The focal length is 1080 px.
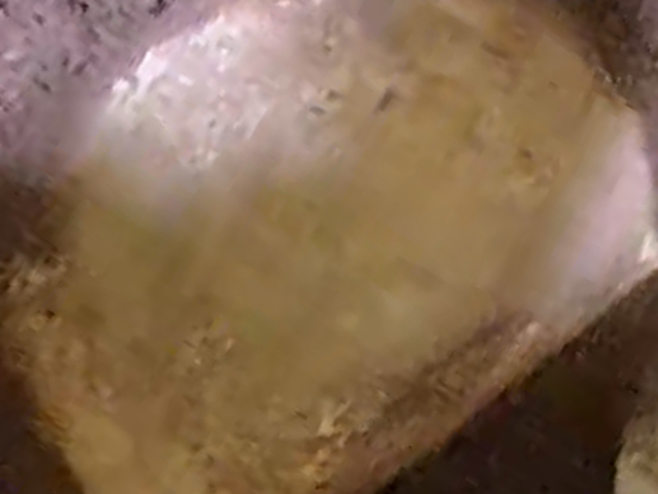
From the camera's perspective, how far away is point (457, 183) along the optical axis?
39.4 centimetres

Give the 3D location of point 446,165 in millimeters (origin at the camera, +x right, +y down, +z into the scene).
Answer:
(44, -30, 395)

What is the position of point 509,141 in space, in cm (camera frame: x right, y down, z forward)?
(6.7, -3.9, 39.4)

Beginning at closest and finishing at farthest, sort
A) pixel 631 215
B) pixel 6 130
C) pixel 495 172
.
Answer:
1. pixel 495 172
2. pixel 631 215
3. pixel 6 130

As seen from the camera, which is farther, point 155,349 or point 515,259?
point 155,349

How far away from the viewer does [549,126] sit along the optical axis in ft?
1.30

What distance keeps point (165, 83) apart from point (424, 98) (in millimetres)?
123

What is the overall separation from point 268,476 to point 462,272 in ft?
0.40

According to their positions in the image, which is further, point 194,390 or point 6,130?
point 6,130

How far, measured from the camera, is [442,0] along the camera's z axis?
1.338 feet

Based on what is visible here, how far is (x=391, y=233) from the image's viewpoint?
15.70 inches

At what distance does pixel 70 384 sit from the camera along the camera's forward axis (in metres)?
0.52

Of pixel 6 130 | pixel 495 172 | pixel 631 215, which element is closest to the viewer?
pixel 495 172

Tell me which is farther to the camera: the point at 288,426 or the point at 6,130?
the point at 6,130

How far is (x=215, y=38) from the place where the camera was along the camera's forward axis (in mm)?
449

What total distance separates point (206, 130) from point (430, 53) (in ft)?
0.32

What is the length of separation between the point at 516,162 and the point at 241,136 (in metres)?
0.11

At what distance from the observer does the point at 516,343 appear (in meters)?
0.45

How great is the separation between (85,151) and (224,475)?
0.16 metres

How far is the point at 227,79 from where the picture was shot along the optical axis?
17.28 inches

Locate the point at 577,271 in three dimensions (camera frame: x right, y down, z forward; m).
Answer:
(0.100, 0.010, 0.430)

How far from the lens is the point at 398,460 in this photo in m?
0.49

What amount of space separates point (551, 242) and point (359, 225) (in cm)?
7.5
